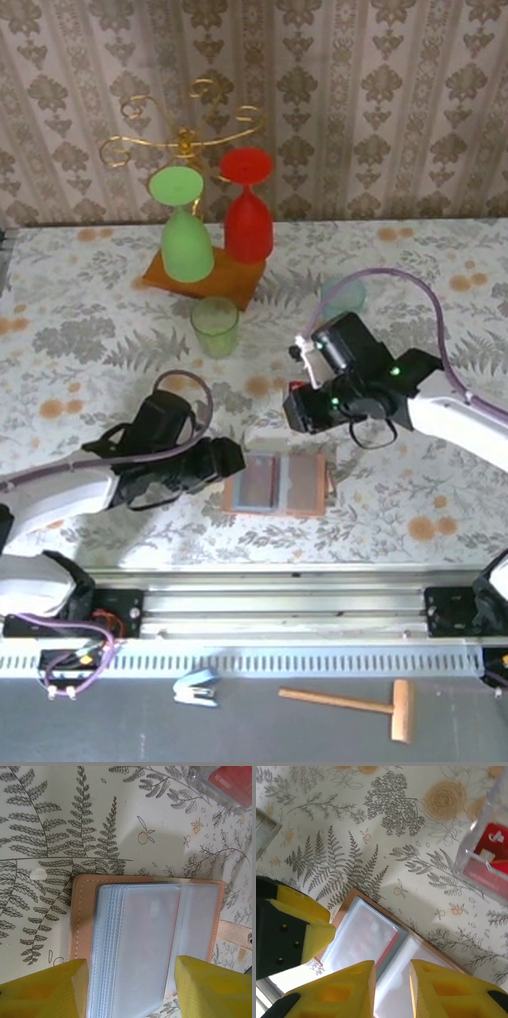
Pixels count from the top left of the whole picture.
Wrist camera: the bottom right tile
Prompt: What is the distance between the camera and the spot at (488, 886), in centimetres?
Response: Estimated at 18 centimetres.

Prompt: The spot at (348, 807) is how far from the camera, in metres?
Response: Somewhere near 0.25 metres.

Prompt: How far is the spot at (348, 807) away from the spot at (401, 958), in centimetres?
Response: The distance is about 19 centimetres.

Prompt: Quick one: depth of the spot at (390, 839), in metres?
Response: Its depth is about 0.23 metres.

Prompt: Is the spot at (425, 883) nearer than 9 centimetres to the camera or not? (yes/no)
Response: no

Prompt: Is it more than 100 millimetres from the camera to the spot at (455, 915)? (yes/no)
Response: yes

